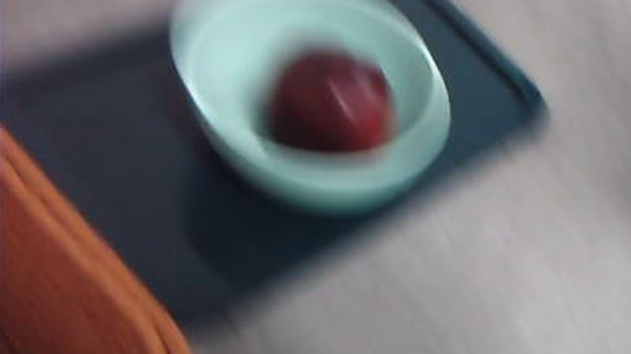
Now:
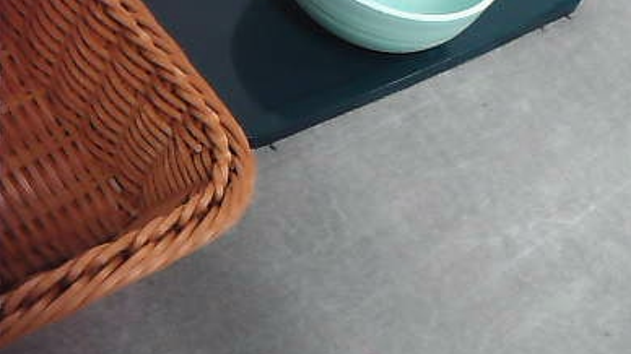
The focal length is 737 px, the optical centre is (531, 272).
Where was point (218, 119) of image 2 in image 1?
[154, 330]
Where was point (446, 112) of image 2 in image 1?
[414, 262]
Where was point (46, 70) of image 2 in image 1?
out of view
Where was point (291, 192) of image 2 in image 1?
out of view
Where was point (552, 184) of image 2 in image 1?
[532, 321]
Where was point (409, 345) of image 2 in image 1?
out of view
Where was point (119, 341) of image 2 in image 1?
out of view
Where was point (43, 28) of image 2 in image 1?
out of view
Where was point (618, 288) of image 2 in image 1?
out of view
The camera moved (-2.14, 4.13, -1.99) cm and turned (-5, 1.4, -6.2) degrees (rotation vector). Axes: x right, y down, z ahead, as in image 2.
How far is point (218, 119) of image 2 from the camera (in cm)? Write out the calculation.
Same point in image 1: (154, 330)
Lens distortion: small
Without the rotation = (154, 330) rotated by (5, -1.4, 6.2) degrees = (131, 224)
Disparity in y = 224 - 119 = 105 px
Pixels from centre = 224 - 272 = -48 px
Depth = (focal length × move down - pixels from centre × move ahead) / disparity = (737 × 4.13 - (-48) × (-1.99)) / 105 = (3043.81 - 95.52) / 105 = 2948.29 / 105 = 28.1 cm
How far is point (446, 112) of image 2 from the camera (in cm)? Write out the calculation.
Same point in image 1: (414, 262)
Lens distortion: small
Without the rotation = (414, 262) rotated by (5, -1.4, 6.2) degrees = (400, 184)
Disparity in y = 184 - 112 = 72 px
Pixels from centre = 184 - 272 = -88 px
Depth = (focal length × move down - pixels from centre × move ahead) / disparity = (737 × 4.13 - (-88) × (-1.99)) / 72 = (3043.81 - 175.12) / 72 = 2868.69 / 72 = 39.8 cm
